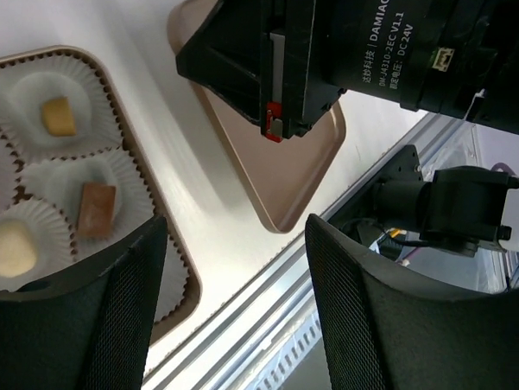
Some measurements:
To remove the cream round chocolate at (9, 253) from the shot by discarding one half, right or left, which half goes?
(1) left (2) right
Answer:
1
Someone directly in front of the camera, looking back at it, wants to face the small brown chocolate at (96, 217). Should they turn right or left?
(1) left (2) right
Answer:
2
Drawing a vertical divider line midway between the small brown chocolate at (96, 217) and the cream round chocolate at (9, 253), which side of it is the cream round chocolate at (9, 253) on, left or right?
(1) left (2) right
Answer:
1
